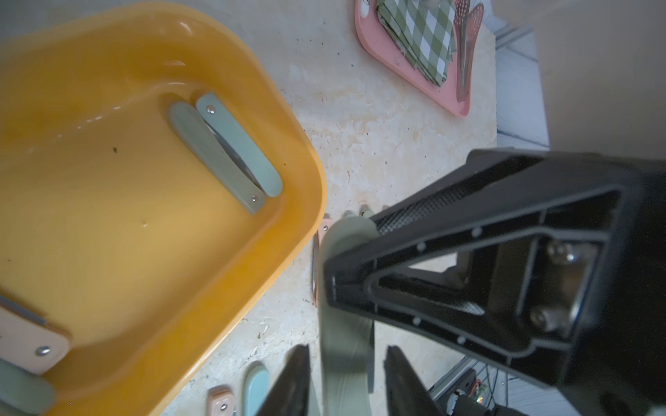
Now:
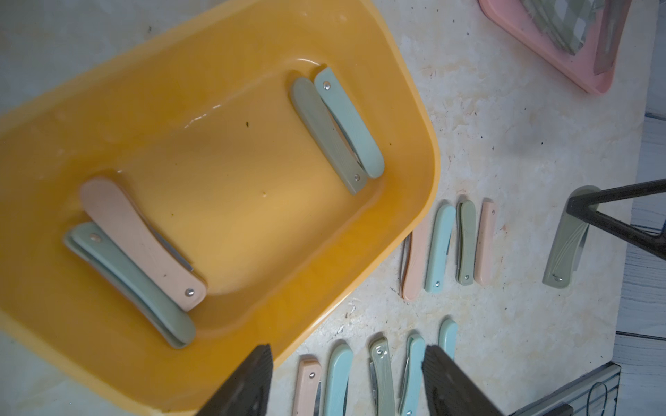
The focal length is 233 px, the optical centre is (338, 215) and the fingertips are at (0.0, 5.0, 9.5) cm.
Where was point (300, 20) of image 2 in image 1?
[164, 47]
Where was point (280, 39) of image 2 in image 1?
[144, 63]
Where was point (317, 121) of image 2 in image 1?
[203, 145]
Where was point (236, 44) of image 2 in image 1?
[81, 68]
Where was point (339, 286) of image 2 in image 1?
[234, 309]
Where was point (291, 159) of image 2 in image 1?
[177, 184]
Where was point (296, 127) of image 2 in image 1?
[179, 151]
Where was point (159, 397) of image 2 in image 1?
out of view
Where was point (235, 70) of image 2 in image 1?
[88, 93]
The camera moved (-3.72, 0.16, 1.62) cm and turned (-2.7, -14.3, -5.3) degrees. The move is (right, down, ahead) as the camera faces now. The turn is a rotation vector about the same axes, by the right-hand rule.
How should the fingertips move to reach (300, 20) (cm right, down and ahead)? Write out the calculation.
Same point in image 1: (164, 47)
Lens distortion: small
With the camera's turn undone = (164, 47) rotated by (2.7, 14.3, 5.3) degrees = (252, 42)
Disparity in x = 252 - 300 = -48 px
Pixels from centre = 252 - 338 = -86 px
Depth = (focal length * move right - pixels from centre * move ahead) / disparity = (233 * (-3.72) - (-86) * 1.62) / (-48) = (-866.76 - (-139.32)) / (-48) = -727.44 / (-48) = 15.2 cm
Right of the camera ≈ -2.5 cm
Down from the camera ≈ -11.9 cm
From the fingertips = (right, down, depth) - fingertips = (-2.5, -11.9, 15.2) - (0.0, 5.0, 9.5) = (-2.5, -16.9, 5.7) cm
Between the fingers? no
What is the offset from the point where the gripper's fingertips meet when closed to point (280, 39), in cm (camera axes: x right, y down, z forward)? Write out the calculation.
Same point in image 1: (144, 63)
Lens distortion: small
With the camera's turn undone = (144, 63) rotated by (2.7, 14.3, 5.3) degrees = (235, 58)
Disparity in x = 235 - 280 = -45 px
Pixels from centre = 235 - 338 = -103 px
Depth = (focal length * move right - pixels from centre * move ahead) / disparity = (233 * (-3.72) - (-103) * 1.62) / (-45) = (-866.76 - (-166.86)) / (-45) = -699.9 / (-45) = 15.6 cm
Right of the camera ≈ -3.9 cm
Down from the camera ≈ -11.1 cm
From the fingertips = (right, down, depth) - fingertips = (-3.9, -11.1, 15.6) - (0.0, 5.0, 9.5) = (-3.9, -16.1, 6.1) cm
Between the fingers? no
